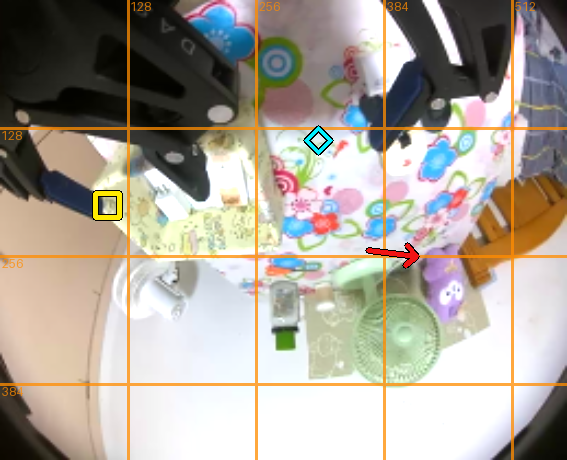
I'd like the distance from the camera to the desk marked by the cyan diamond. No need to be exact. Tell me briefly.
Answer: 26 centimeters or so.
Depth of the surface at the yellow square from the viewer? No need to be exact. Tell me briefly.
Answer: About 20 centimeters.
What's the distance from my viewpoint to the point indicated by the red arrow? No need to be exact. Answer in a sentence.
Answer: It's roughly 52 centimeters from the lens.
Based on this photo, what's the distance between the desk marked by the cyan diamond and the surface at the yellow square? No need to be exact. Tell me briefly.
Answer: 27 centimeters or so.
